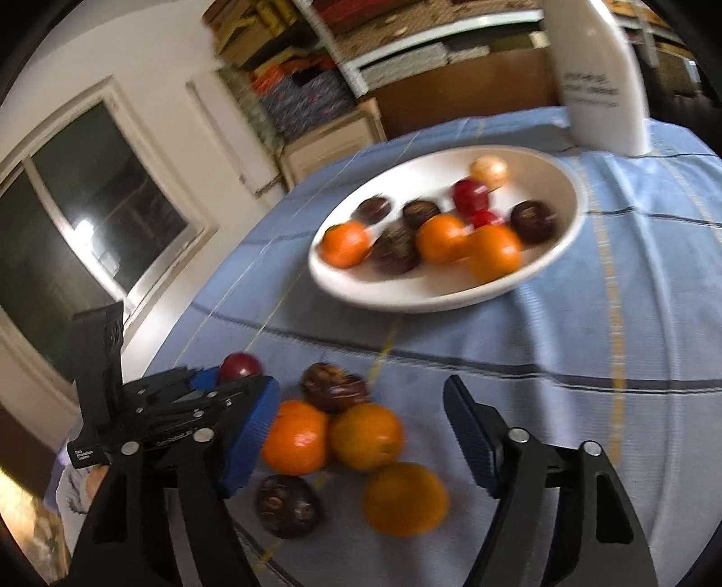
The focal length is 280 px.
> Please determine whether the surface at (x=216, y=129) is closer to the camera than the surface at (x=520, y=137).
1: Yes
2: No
2
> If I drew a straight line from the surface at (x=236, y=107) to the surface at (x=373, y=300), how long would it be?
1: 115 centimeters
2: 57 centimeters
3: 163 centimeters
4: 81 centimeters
3
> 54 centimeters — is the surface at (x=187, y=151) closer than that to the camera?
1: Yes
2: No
2
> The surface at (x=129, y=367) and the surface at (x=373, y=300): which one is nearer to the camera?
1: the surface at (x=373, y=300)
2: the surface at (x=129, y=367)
1
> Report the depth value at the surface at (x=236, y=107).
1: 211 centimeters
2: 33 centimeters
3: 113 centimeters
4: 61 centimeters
3
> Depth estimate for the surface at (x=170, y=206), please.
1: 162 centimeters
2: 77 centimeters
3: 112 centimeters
3
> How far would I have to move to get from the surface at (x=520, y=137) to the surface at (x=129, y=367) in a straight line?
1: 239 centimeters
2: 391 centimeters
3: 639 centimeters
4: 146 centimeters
4
